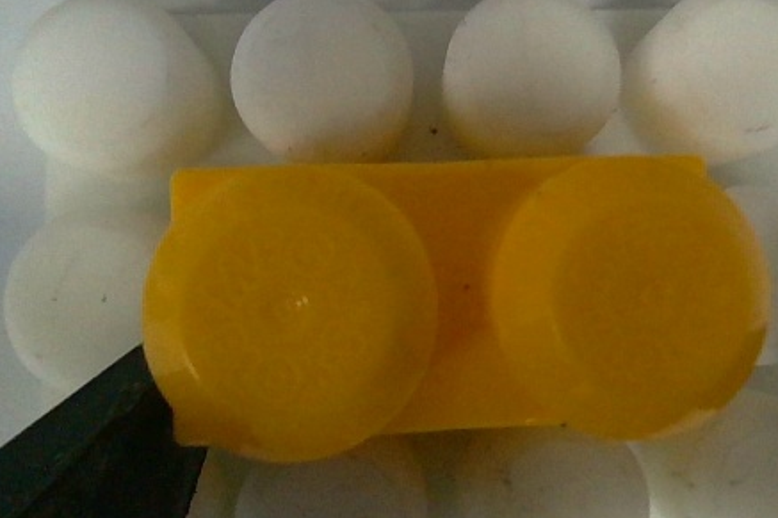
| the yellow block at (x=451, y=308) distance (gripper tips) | 0.9 in |
